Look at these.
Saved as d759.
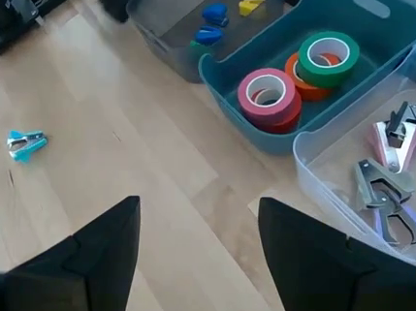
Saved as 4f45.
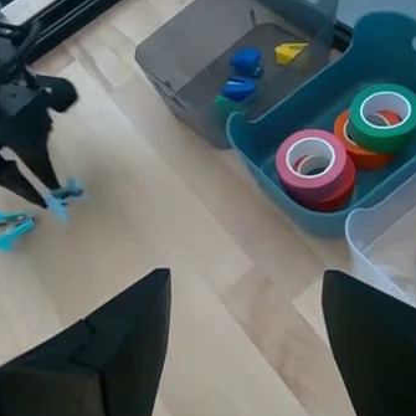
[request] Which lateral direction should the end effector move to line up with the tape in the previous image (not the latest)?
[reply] Right.
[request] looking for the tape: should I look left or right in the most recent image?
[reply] Right.
